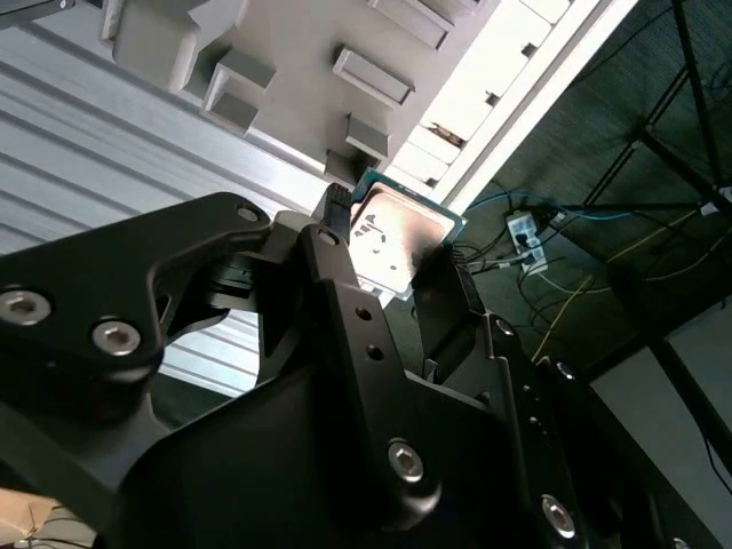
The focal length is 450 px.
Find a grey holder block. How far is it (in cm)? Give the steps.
Position in the image: (390, 90)
Endpoints: (337, 58), (405, 100)
Size in pixels = √((405 − 337)² + (100 − 58)²) = 80 px
Real size ≈ 5.5 cm
Depth = focal length × real size / size in pixels = 450 × 5.5 / 80 = 30.9 cm
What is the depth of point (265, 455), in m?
0.06
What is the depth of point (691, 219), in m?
1.36
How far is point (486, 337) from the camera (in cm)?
11.5
